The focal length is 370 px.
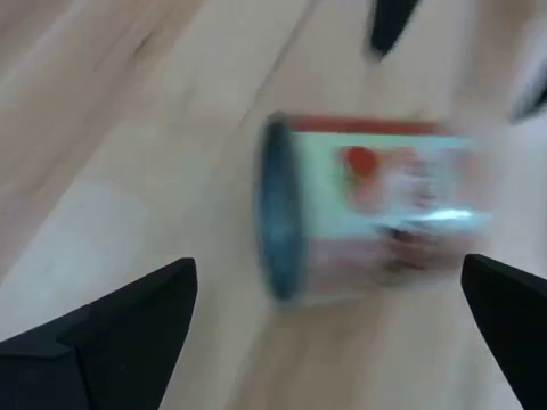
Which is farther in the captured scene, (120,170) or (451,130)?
(451,130)

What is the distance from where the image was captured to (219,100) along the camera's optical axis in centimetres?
16.9

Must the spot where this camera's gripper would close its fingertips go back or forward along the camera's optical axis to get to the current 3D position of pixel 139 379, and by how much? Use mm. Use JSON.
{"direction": "back", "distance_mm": 31}

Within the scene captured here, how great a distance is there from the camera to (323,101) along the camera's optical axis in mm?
182

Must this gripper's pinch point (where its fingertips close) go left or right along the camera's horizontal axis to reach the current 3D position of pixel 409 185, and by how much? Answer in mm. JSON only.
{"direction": "right", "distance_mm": 21}

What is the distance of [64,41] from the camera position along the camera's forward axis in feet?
0.525

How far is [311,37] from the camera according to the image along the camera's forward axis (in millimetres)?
192

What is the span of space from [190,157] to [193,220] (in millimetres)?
27

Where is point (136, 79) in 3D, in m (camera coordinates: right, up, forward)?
(-0.059, 0.054, 0.163)

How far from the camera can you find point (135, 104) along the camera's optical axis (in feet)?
0.523

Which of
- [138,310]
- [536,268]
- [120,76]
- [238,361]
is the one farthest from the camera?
[536,268]

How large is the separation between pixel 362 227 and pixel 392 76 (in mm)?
132

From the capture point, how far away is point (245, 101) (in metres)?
0.172

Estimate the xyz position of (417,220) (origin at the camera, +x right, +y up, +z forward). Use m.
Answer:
(0.041, -0.004, 0.102)

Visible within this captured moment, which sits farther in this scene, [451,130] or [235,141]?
[451,130]

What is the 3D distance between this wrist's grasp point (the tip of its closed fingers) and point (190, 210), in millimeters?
69

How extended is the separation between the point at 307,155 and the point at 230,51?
104 mm

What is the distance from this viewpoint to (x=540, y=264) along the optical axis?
0.185 meters

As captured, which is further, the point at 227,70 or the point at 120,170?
the point at 227,70

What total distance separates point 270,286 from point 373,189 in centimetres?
6.8

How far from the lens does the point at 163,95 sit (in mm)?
164

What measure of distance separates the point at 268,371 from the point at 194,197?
7.5 cm

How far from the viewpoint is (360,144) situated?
0.334 ft

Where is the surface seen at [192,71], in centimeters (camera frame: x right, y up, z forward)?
(-3.7, 6.1, 17.0)

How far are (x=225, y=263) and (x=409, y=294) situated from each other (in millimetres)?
84

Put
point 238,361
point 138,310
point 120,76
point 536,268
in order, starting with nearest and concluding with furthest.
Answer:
point 138,310, point 238,361, point 120,76, point 536,268

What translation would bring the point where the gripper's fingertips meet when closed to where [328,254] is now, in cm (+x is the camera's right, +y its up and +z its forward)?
(-0.2, 0.7, -1.1)
